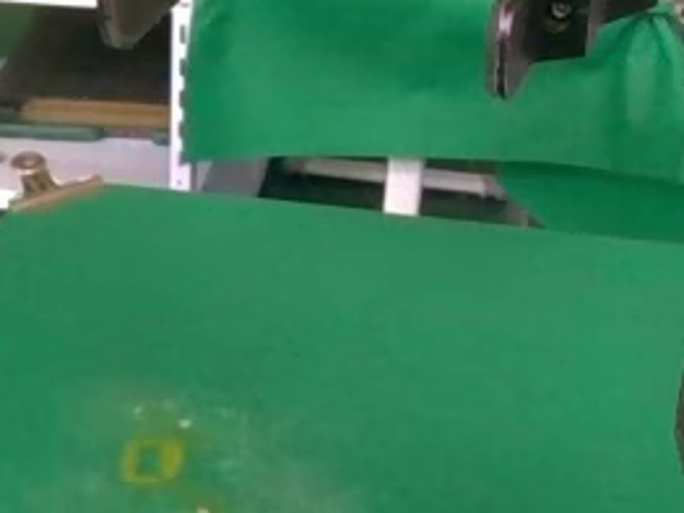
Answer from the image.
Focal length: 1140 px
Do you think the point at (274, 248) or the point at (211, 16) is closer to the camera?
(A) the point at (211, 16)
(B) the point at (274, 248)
B
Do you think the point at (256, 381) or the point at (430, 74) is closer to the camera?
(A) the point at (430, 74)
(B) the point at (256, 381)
B
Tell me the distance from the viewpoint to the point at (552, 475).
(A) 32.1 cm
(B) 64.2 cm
B
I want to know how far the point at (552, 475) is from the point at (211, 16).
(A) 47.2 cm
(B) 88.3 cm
B
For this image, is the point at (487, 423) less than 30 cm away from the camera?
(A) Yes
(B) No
B
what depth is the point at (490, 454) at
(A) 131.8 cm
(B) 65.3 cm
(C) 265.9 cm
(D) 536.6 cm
B
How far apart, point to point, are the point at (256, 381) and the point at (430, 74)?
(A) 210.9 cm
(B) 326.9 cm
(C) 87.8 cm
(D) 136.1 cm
C
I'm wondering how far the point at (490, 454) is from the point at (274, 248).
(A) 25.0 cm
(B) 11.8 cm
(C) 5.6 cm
A
